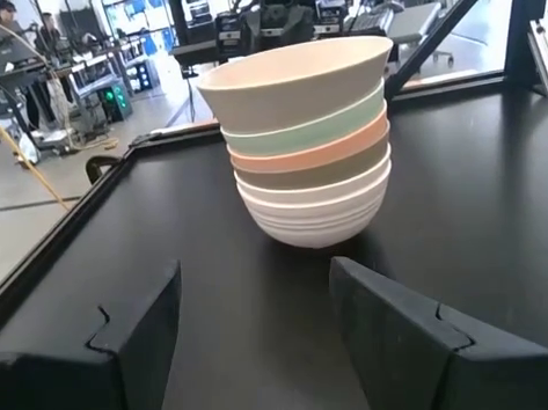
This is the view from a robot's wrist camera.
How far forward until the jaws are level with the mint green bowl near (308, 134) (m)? 0.203 m
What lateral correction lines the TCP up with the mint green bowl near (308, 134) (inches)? right by 2.2 in
